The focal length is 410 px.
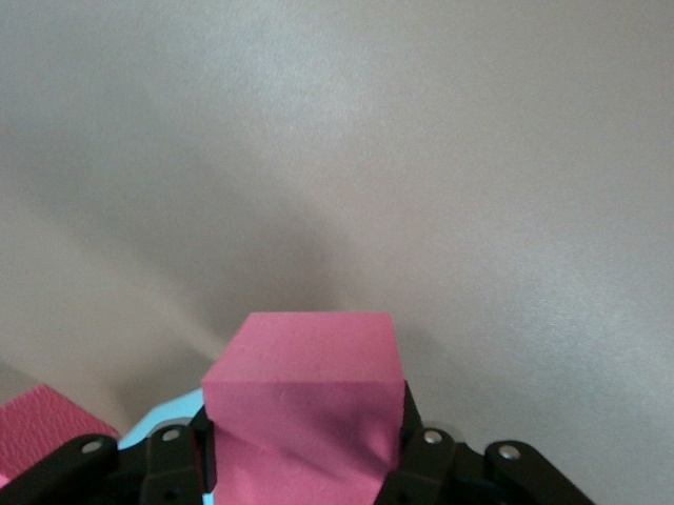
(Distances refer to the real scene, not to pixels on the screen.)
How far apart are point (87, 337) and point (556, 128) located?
299 mm

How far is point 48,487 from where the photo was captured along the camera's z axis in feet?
0.296

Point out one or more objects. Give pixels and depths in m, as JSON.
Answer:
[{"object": "pink block", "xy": [306, 404], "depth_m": 0.122}]

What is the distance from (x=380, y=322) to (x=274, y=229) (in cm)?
9.5

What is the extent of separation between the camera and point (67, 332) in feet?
0.840

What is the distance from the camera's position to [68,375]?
0.260 m

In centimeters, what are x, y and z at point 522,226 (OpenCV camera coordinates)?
(9.9, -1.6, 22.0)

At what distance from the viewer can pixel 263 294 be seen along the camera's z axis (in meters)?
0.240

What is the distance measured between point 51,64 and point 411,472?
0.917 feet

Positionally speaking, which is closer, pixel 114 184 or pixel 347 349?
pixel 347 349

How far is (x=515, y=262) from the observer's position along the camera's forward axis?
0.223m

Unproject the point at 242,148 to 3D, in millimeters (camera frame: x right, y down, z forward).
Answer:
(-55, -61, 229)

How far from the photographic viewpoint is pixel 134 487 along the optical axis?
103 mm

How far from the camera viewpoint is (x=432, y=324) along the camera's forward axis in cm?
23.3

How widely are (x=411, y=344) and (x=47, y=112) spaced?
25.1 centimetres

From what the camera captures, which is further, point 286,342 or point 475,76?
point 475,76

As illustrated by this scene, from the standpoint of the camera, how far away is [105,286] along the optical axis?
0.817 ft

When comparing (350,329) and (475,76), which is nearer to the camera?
(350,329)
